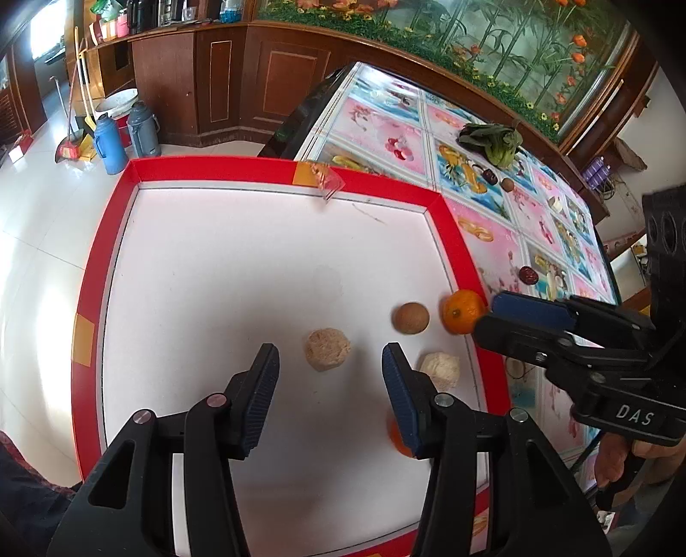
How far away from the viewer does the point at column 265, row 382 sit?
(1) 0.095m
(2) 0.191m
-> 1
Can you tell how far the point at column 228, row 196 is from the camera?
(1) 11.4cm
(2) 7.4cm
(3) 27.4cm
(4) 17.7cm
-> 4
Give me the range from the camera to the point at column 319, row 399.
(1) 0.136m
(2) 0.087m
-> 1
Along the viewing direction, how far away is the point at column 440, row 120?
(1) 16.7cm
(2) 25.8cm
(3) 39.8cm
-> 3
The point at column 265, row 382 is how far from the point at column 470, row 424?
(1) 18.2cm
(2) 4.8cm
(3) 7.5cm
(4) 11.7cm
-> 3
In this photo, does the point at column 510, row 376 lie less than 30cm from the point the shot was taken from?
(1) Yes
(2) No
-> 1
